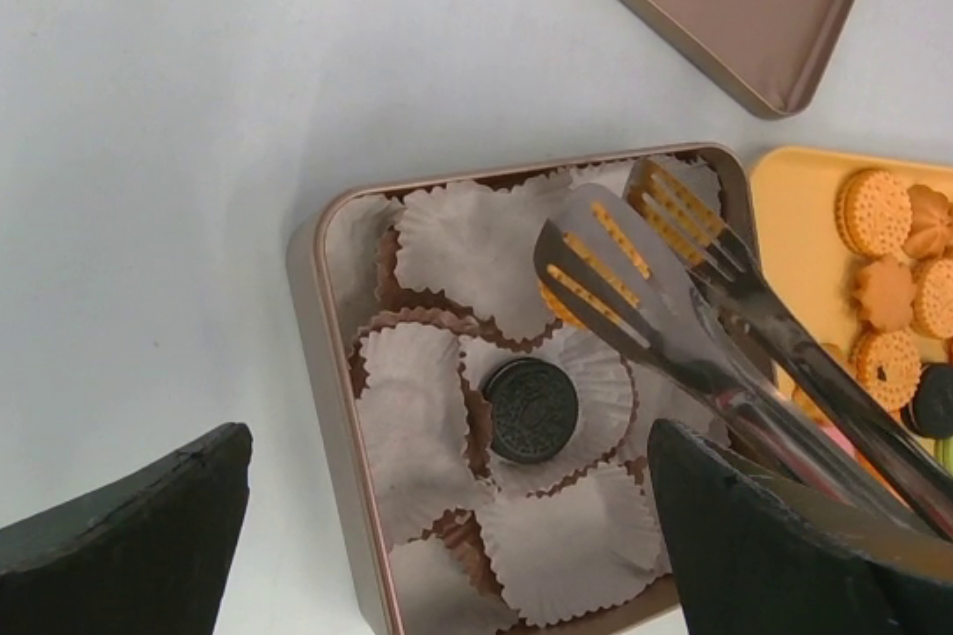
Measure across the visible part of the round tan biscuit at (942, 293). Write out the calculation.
True span ≈ 4.6 cm
Endpoints: (942, 259), (942, 338)
Span in pixels = 338 − 259 = 79 px
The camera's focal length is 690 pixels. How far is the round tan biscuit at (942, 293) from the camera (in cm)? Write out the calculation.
Distance from the camera = focal length × true span ÷ span in pixels = 690 × 4.6 ÷ 79 = 40.2 cm
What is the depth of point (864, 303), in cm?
37.0
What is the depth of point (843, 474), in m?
0.19
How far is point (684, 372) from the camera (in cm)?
21.2
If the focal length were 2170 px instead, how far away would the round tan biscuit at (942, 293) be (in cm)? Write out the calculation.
Distance from the camera = focal length × true span ÷ span in pixels = 2170 × 4.6 ÷ 79 = 126.4 cm
